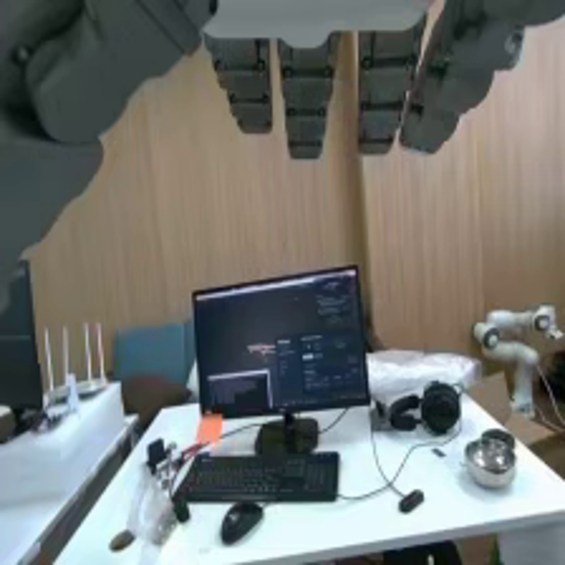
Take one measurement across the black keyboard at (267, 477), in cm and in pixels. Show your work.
Real span ≈ 44.3 cm
Edge pixels: (182, 479), (336, 476)
Span in pixels = √((336 − 182)² + (479 − 476)²) = 154 px
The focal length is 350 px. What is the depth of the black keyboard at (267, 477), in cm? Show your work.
Depth = focal length × real span ÷ span in pixels = 350 × 44.3 ÷ 154 = 100.7 cm
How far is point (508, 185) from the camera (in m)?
2.729
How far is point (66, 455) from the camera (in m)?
1.039
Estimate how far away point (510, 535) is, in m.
0.763
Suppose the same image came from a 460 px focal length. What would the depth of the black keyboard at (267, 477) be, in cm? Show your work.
Depth = focal length × real span ÷ span in pixels = 460 × 44.3 ÷ 154 = 132.3 cm
